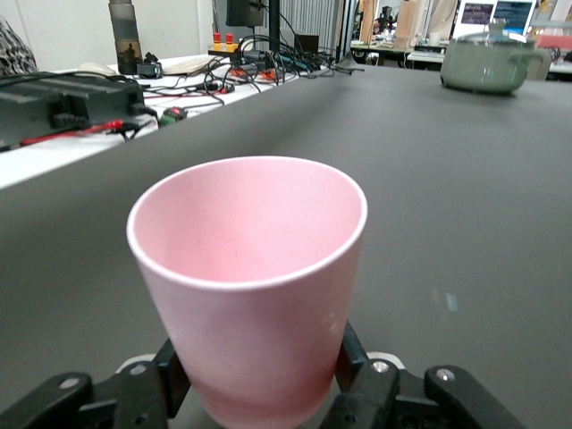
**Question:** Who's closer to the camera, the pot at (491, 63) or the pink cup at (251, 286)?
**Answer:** That's the pink cup.

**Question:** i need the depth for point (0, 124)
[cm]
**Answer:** Around 46.0 cm.

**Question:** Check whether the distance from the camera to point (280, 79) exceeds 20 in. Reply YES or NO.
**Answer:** YES

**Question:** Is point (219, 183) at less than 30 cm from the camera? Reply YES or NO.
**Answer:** YES

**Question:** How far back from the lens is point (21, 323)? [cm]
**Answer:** It's 20.4 cm away.

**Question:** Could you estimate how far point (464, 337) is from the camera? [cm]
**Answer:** I'd say 21.0 cm.

